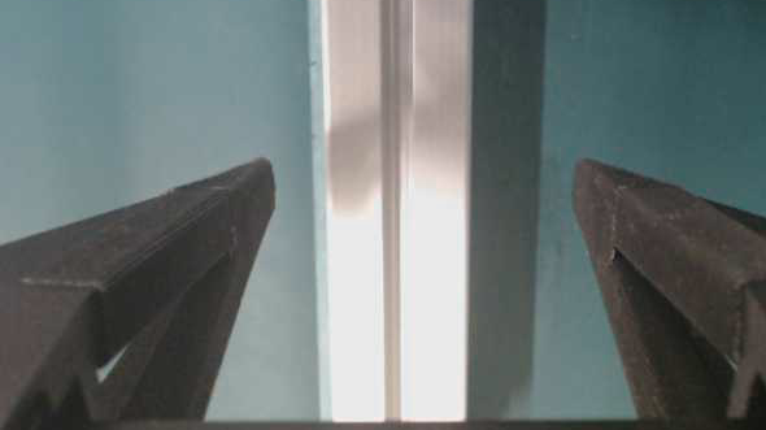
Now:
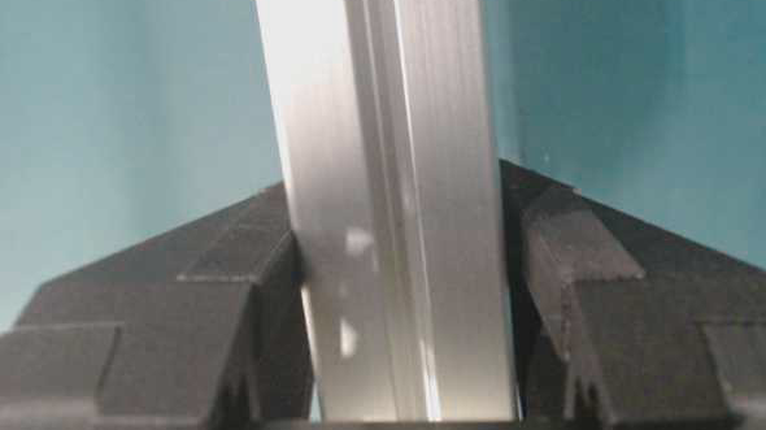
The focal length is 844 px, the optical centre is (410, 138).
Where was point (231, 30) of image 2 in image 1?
[218, 71]
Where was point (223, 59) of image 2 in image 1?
[205, 105]
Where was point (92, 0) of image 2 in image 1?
[43, 19]
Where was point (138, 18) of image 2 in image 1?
[100, 46]
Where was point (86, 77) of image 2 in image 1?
[26, 114]
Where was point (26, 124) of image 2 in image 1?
out of view
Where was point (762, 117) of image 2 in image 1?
out of view
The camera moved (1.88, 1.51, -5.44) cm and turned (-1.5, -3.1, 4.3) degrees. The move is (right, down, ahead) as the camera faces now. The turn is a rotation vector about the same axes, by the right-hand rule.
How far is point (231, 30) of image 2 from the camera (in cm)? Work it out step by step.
Same point in image 1: (218, 71)
Lens distortion: small
Without the rotation = (218, 71) rotated by (1.5, 3.1, -4.3) degrees = (260, 62)
Shift in y = 62 - 30 = 32 px
Pixels from centre = 62 - 138 = -76 px
Depth = (focal length * move down - pixels from centre * move ahead) / shift = (844 * 1.51 - (-76) * (-5.44)) / 32 = (1274.44 - 413.44) / 32 = 861 / 32 = 26.9 cm
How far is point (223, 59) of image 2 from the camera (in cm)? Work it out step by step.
Same point in image 1: (205, 105)
Lens distortion: small
Without the rotation = (205, 105) rotated by (1.5, 3.1, -4.3) degrees = (250, 97)
Shift in y = 97 - 59 = 38 px
Pixels from centre = 97 - 138 = -41 px
Depth = (focal length * move down - pixels from centre * move ahead) / shift = (844 * 1.51 - (-41) * (-5.44)) / 38 = (1274.44 - 223.04) / 38 = 1051.4 / 38 = 27.7 cm
